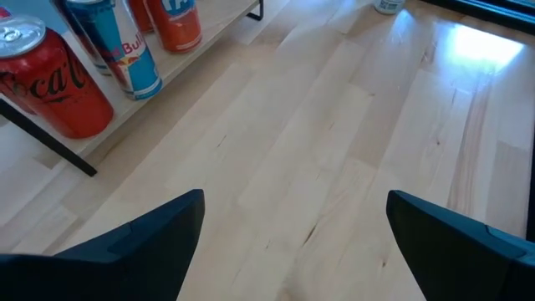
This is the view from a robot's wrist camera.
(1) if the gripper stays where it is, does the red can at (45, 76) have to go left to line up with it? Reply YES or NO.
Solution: NO
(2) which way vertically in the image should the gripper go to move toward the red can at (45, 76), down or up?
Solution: Up
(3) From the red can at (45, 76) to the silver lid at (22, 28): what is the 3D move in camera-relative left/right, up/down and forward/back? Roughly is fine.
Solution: Left: 15 mm, up: 40 mm, back: 5 mm
